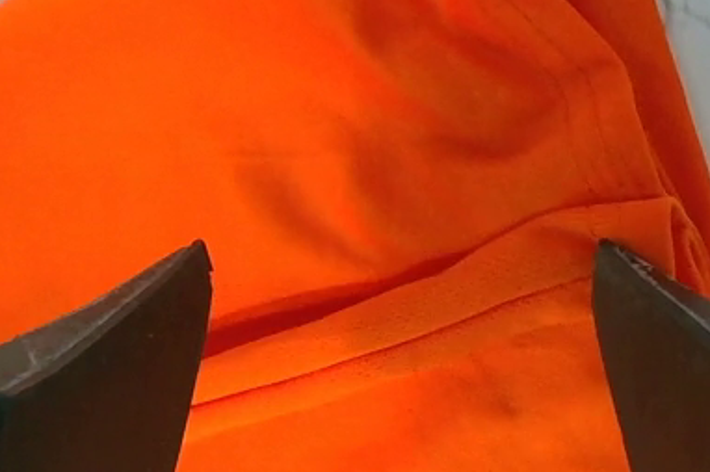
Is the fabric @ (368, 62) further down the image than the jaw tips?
no
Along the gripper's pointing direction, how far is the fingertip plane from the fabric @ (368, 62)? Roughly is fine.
5 centimetres
